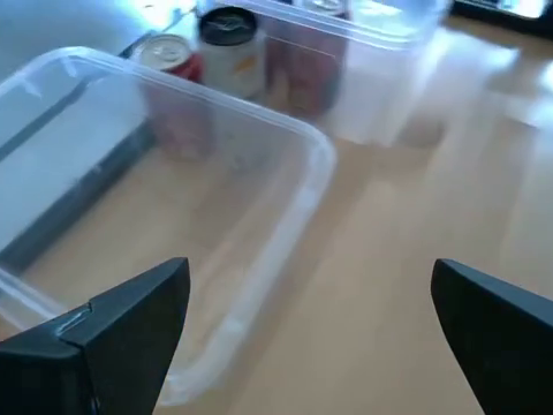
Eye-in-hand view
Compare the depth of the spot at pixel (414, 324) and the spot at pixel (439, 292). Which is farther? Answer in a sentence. The spot at pixel (414, 324) is the farther one.
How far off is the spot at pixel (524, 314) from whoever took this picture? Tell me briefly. Around 2.8 inches.
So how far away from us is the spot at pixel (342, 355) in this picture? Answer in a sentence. It's 12.2 inches away.
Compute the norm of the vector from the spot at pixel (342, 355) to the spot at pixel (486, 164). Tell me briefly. 10.7 inches
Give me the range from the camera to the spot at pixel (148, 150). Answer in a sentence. The depth is 16.9 inches.
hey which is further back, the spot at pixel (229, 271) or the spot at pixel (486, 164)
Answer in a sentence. The spot at pixel (486, 164) is more distant.
